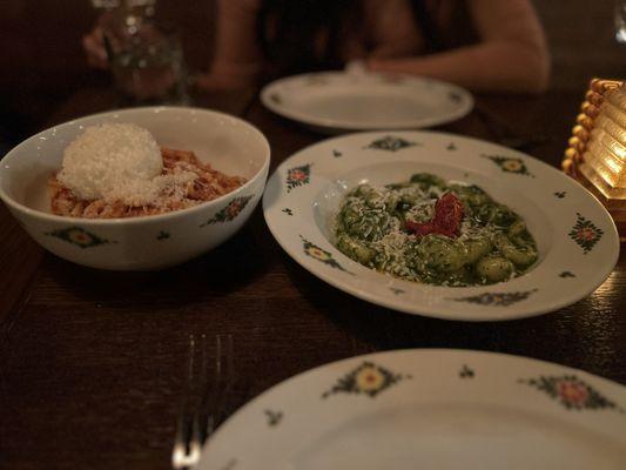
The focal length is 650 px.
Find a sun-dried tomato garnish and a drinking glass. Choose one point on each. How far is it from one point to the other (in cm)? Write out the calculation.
Sun-dried tomato garnish: at (442, 219), depth ≈ 48.2 cm
Drinking glass: at (149, 66), depth ≈ 74.6 cm
Difference in the image plane ≈ 33.8 cm
Depth difference = 74.6 - 48.2 = 26.4 cm
Straight-line distance = sqrt(difference in the image plane^2 + depth difference^2) = sqrt(33.8^2 + 26.4^2) = 42.9 cm
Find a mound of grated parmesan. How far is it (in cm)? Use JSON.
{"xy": [116, 166], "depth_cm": 46.5}
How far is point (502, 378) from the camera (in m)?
0.369
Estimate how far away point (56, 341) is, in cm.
41.5
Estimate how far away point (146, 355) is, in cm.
41.0
